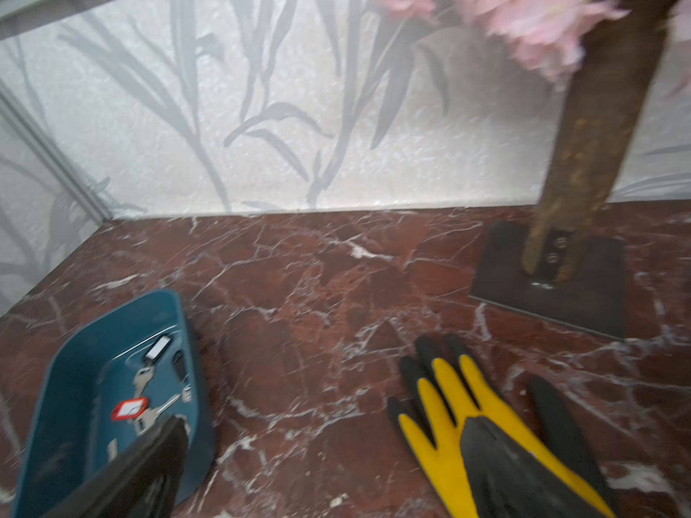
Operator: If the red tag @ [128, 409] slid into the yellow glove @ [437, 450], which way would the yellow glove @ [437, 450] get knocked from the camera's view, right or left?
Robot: right
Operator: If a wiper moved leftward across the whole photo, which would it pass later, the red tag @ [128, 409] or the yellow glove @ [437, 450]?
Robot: the red tag
